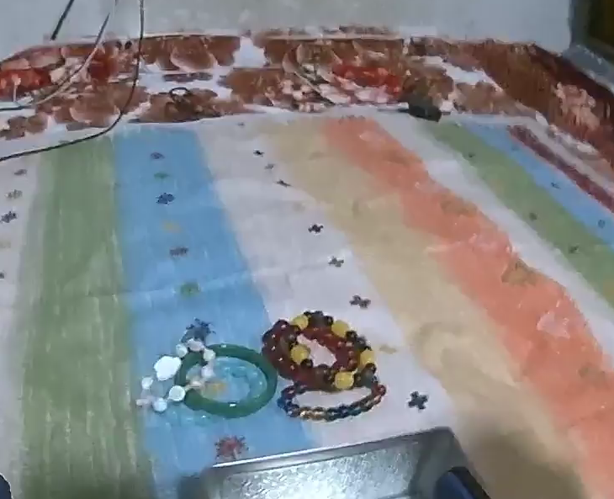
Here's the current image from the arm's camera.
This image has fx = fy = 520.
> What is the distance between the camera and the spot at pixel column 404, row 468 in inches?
~11.1 inches.
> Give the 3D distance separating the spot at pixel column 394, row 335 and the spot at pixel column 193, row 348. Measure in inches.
~6.6 inches.
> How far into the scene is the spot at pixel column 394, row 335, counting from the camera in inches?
~17.0 inches.
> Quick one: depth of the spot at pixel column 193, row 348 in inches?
~15.4 inches.
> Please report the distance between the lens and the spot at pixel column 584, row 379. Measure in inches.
~16.3 inches.
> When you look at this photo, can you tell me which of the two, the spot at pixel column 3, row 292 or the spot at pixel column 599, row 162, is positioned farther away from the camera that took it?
The spot at pixel column 599, row 162.
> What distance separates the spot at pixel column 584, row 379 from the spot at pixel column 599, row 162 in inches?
~26.7 inches.
